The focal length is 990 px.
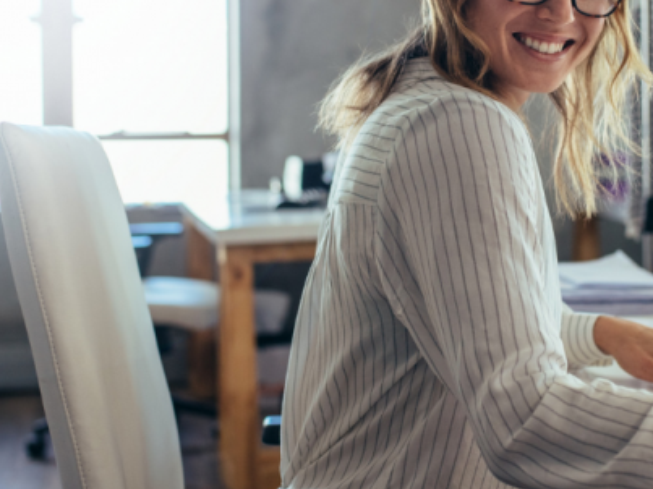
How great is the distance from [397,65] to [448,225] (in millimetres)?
296

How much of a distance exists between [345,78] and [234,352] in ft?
5.74

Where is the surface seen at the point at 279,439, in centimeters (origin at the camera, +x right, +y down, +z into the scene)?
(-5, 22, 115)

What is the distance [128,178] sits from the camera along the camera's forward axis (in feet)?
15.1

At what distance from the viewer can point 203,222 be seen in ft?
9.59

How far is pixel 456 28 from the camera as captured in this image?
1.03m

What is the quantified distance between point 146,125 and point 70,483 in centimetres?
386

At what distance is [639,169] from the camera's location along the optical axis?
10.5 feet

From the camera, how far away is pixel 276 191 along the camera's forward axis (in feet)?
12.7

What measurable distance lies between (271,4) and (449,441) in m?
3.60

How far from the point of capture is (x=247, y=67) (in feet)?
14.1

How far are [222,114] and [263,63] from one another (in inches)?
15.6

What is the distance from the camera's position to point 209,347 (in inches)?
159

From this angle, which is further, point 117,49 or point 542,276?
point 117,49

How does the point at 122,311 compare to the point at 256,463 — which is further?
the point at 256,463

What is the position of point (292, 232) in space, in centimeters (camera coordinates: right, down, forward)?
(-9, -3, 272)

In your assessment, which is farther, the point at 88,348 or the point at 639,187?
the point at 639,187

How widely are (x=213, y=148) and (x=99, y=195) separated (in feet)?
12.1

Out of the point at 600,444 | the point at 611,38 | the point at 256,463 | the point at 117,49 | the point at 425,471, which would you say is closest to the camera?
the point at 600,444

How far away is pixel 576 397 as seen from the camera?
2.44 ft

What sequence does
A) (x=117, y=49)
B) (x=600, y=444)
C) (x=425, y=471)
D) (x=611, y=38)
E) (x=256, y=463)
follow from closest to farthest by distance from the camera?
1. (x=600, y=444)
2. (x=425, y=471)
3. (x=611, y=38)
4. (x=256, y=463)
5. (x=117, y=49)

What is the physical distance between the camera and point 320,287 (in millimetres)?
1015

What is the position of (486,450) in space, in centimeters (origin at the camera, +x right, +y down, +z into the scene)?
(13, 16, 77)
